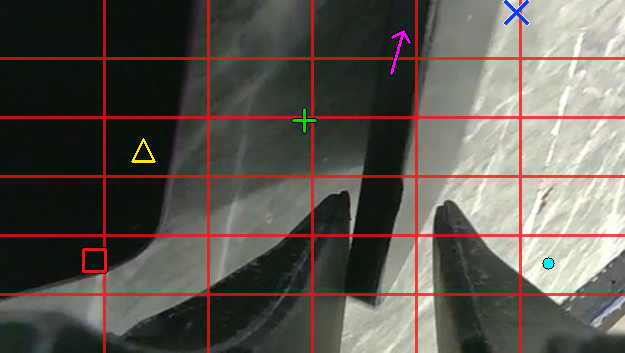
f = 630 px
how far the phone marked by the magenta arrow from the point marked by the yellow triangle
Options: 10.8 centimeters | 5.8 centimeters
5.8 centimeters

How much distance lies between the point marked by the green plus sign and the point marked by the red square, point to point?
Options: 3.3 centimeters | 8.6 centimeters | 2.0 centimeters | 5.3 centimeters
5.3 centimeters

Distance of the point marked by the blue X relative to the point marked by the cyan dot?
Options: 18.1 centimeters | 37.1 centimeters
18.1 centimeters

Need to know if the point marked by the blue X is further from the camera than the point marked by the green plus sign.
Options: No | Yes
Yes

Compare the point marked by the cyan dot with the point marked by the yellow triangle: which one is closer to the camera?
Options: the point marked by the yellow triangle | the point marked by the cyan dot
the point marked by the yellow triangle

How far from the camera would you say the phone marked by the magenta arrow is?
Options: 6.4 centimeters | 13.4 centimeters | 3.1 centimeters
13.4 centimeters

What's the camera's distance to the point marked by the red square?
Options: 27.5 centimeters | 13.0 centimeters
13.0 centimeters

